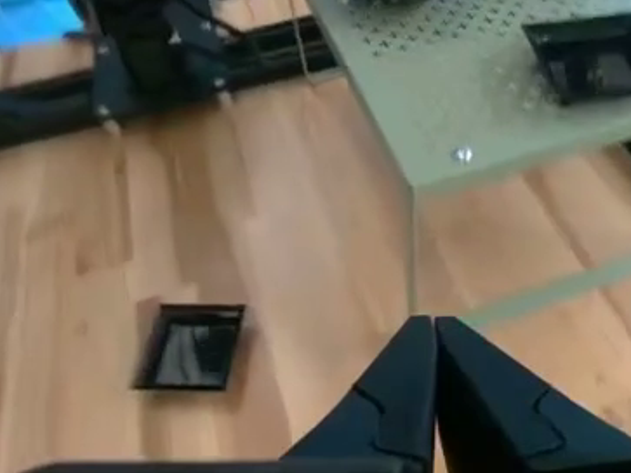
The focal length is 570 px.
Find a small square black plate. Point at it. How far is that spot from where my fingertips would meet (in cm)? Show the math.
Where the fingertips would meet: pixel (441, 339), depth ≈ 10.9 cm
Small square black plate: pixel (195, 329), depth ≈ 38.0 cm
Ahead = object depth - fingertip depth = 38.0 - 10.9 = 27.1 cm
Right of the fingertips ≈ -14.0 cm
Down from the fingertips ≈ 4.0 cm
Total distance = √(ahead² + right² + down²) = √(27.1² + (-14.0)² + 4.0²) = 30.8 cm
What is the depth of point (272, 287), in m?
0.402
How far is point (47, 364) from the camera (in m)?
0.374
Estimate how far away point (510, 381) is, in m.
0.076
